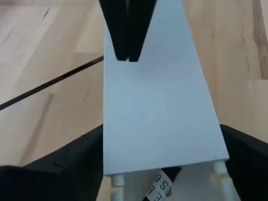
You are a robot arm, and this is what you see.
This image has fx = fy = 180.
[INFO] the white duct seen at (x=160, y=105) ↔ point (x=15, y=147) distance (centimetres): 13.0
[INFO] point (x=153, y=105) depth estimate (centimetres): 9.4
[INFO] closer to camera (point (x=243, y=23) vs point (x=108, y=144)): point (x=108, y=144)
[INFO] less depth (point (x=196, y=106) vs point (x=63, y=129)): point (x=196, y=106)
